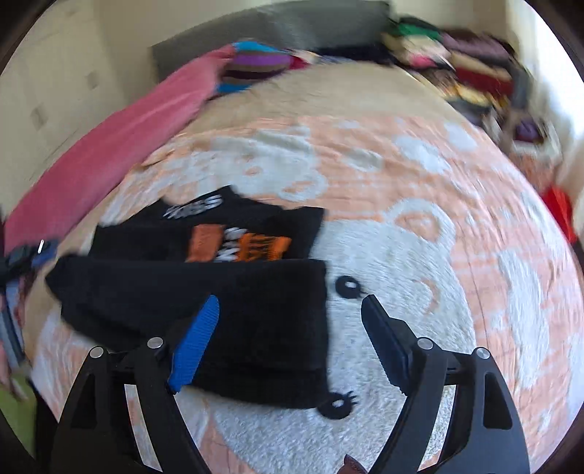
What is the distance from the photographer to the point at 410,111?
0.488m

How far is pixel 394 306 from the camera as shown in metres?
0.192

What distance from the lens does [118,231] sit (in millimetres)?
292

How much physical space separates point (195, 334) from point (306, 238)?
16.5 cm

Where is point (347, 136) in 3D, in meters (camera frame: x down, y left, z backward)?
(-0.212, -0.117, -0.414)

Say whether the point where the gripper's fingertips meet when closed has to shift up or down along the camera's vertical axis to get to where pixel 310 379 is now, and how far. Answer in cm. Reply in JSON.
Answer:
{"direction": "down", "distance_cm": 6.7}

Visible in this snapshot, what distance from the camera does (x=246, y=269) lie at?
6.77 inches

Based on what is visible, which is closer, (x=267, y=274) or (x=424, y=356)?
(x=424, y=356)

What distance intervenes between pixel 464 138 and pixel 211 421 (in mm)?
673

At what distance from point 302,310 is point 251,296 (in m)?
0.039

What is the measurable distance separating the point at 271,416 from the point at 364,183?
12.28 inches

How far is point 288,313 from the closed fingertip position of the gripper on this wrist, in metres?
0.029

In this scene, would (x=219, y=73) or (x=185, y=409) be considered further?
(x=219, y=73)

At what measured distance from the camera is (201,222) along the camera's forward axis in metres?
0.284

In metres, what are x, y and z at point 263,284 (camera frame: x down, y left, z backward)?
(0.033, 0.020, -0.164)

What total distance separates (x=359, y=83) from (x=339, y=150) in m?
0.618

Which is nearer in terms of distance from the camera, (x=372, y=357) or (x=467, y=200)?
(x=372, y=357)

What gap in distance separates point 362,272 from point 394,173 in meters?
0.189

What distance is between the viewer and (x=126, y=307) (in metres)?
0.176

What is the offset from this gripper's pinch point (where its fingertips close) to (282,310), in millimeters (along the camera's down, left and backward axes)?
(14, 7, -26)

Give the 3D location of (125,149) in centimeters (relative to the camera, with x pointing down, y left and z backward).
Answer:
(-27.2, 49.3, -49.9)

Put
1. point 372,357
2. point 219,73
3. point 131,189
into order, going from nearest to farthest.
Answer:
point 372,357 → point 131,189 → point 219,73

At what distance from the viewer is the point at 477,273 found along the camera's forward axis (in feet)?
0.612

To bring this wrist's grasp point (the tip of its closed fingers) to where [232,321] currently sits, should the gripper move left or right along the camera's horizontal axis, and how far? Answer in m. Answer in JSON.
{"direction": "left", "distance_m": 0.044}

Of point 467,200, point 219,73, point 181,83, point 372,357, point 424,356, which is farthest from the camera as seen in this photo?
point 219,73

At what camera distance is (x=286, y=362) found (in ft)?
0.465

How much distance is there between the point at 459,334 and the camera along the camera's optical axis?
153mm
